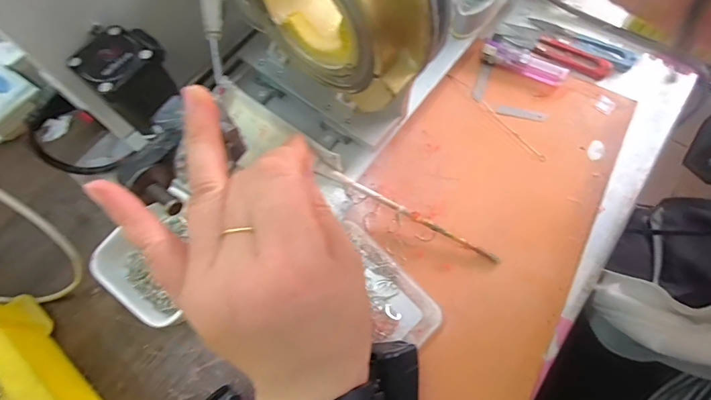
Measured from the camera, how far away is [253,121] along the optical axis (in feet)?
1.054

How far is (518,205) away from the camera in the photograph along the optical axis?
1.031 ft

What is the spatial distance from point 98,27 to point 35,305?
20.6cm

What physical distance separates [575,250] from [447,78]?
0.182m

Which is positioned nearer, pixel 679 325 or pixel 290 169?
pixel 290 169

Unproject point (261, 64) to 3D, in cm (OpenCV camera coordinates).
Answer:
(-7.7, -11.1, 32.3)

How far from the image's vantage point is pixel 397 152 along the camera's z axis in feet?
1.097

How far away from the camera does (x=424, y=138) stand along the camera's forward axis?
33.8 cm

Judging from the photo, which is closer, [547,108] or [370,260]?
[370,260]

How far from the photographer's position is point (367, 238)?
302 millimetres

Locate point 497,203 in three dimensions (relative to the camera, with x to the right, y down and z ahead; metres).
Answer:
(0.114, 0.002, 0.316)

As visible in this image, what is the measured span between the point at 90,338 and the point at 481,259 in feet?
0.973

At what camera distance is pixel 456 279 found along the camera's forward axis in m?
0.293

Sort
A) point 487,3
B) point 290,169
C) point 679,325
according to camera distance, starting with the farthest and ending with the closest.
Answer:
1. point 487,3
2. point 679,325
3. point 290,169

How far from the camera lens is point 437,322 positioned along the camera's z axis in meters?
0.280

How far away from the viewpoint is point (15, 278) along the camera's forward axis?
303 millimetres

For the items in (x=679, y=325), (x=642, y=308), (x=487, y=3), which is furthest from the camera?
(x=487, y=3)

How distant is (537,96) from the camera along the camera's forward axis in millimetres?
351

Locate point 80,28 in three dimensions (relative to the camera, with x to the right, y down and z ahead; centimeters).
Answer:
(-17.4, -10.8, 24.8)

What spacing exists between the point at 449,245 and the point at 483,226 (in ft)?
0.104

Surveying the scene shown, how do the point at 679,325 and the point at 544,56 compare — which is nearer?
the point at 679,325

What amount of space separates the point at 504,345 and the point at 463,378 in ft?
0.120

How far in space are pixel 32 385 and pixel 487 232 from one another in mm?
302
